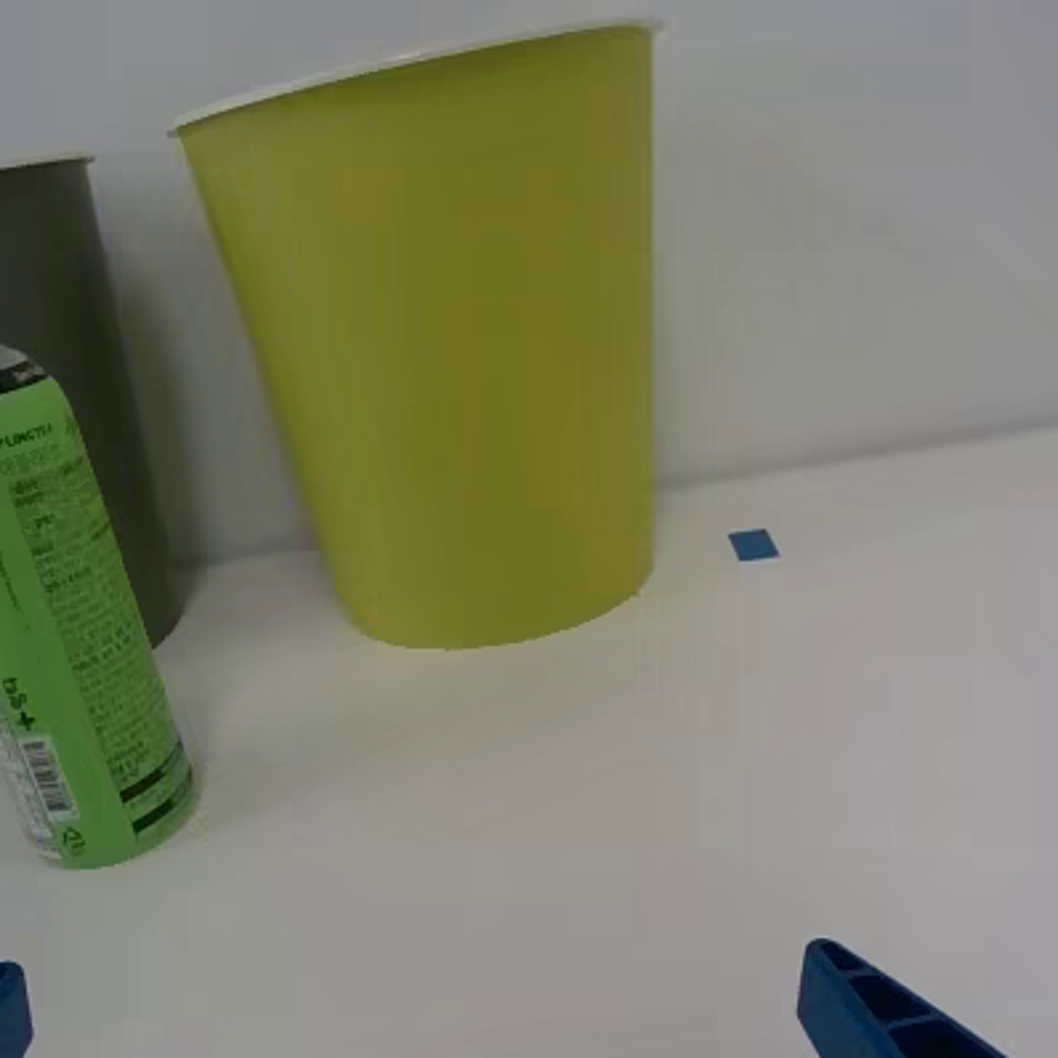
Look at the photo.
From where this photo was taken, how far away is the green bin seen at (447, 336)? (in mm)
about 401 millimetres
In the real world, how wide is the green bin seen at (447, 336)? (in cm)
about 17.0 centimetres
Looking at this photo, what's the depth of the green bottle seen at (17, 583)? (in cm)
about 31.6 centimetres
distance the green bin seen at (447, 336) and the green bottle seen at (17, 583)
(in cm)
about 18.9 centimetres
